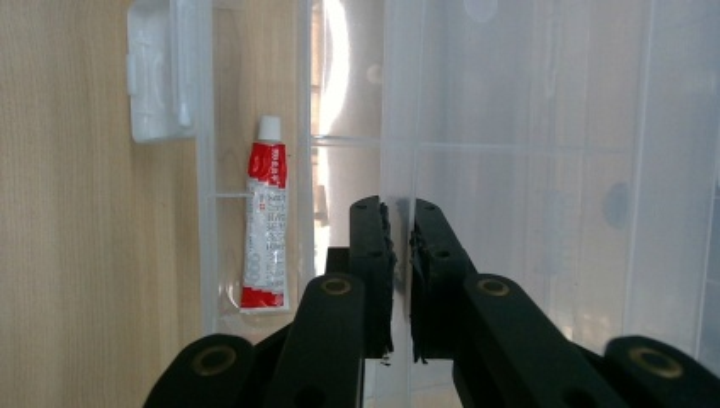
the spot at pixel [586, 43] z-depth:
19.3cm
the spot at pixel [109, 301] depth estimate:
23.4cm
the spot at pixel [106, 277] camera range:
23.2cm
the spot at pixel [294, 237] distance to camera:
26.3cm
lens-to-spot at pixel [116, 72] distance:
22.7cm
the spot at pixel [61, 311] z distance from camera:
22.6cm
